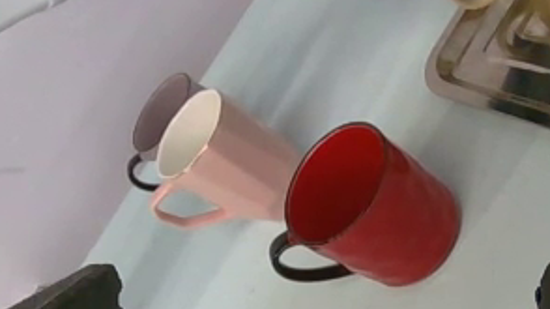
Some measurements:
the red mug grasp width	4.5 inches
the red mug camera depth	20.3 inches
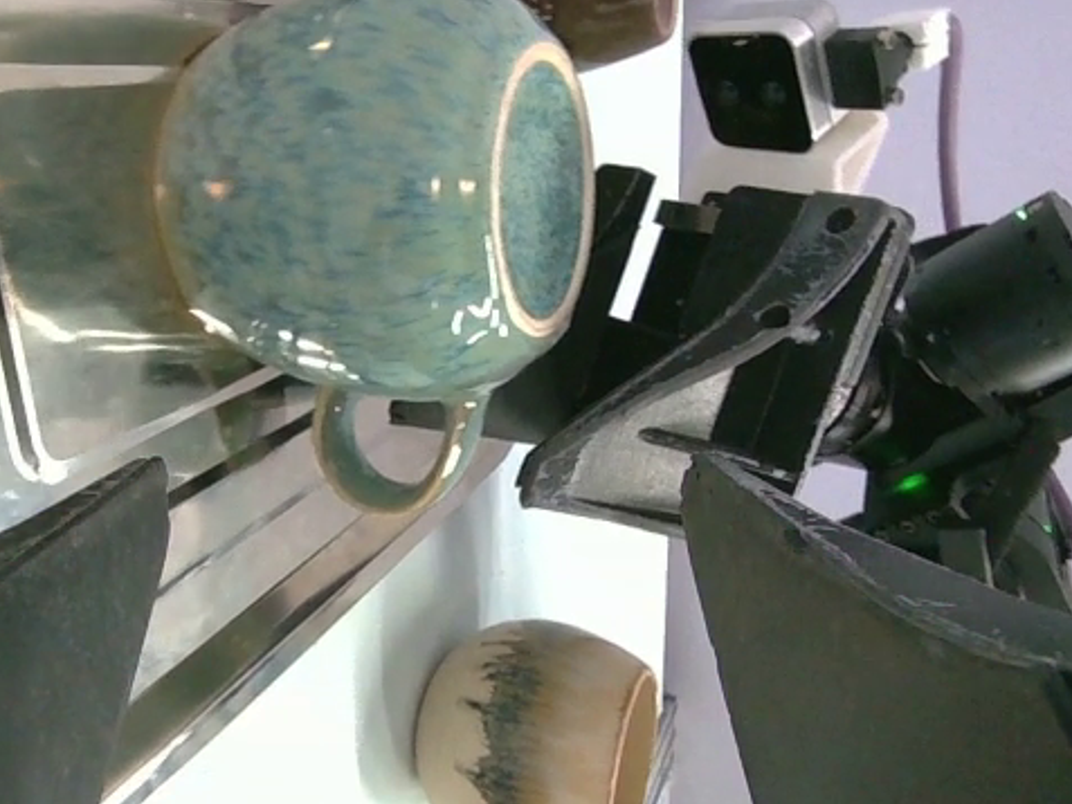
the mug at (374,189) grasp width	4.2 inches
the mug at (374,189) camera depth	7.2 inches
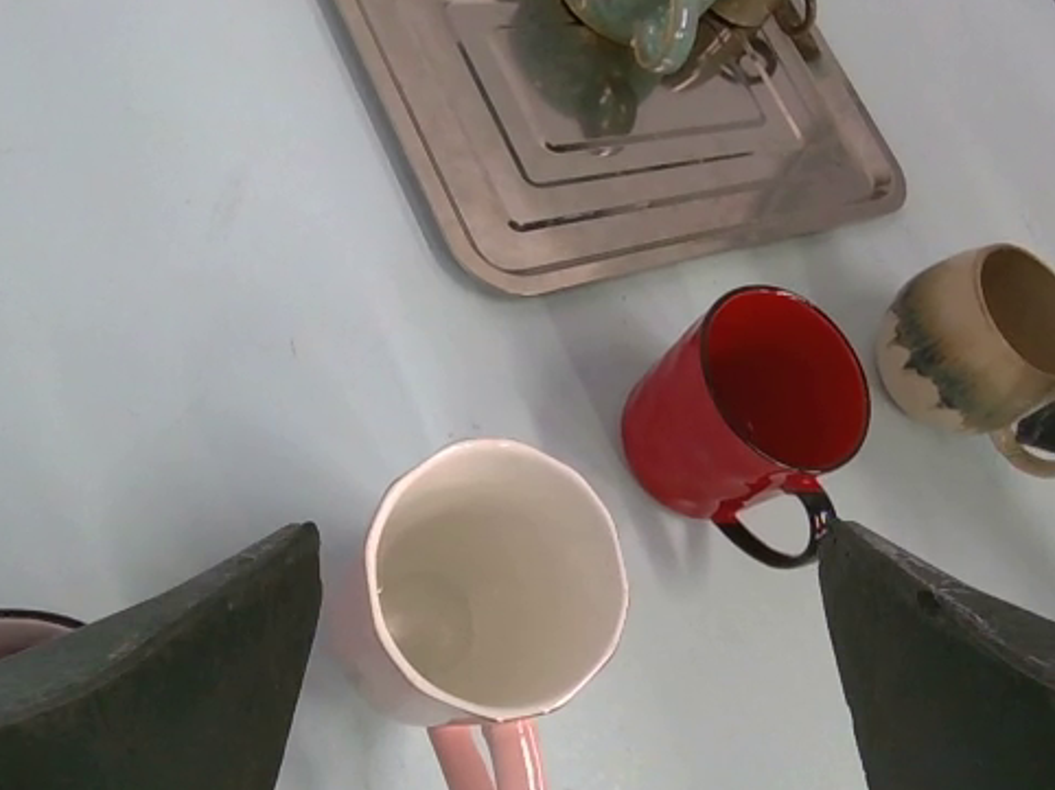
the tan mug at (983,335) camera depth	17.3 inches
